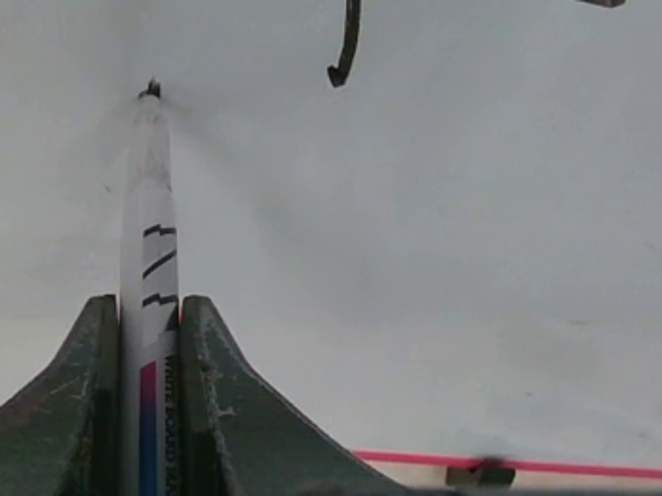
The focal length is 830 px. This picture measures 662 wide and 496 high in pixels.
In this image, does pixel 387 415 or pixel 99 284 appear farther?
pixel 387 415

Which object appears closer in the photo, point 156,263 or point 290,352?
point 156,263

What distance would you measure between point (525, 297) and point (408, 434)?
0.304 feet

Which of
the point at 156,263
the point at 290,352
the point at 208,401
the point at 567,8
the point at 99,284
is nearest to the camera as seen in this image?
the point at 208,401

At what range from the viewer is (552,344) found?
0.869 ft

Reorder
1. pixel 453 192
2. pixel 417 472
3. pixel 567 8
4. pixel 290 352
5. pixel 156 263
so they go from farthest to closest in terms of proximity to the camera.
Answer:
pixel 417 472 > pixel 290 352 > pixel 453 192 > pixel 567 8 > pixel 156 263

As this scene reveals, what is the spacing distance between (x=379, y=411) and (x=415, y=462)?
0.155ft

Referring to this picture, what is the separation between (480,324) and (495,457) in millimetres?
98

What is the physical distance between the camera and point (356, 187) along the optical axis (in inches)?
7.87

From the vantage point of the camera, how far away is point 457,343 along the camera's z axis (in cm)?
26.1

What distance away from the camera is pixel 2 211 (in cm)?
19.7

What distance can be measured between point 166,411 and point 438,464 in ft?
0.80

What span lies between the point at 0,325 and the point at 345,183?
11.8 cm

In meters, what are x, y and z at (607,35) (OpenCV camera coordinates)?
(0.053, -0.042, 0.169)

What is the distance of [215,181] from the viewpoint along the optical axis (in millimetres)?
194

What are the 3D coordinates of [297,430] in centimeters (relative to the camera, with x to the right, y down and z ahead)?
(-0.4, 1.9, 8.7)

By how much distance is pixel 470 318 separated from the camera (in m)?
0.25

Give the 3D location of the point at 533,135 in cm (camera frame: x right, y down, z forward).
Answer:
(4.3, -2.5, 19.0)

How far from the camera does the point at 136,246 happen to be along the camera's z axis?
0.14 m

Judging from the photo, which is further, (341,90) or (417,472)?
(417,472)

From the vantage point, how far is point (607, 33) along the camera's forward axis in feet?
0.55

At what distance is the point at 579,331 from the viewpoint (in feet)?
0.85

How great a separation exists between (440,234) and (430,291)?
0.03m
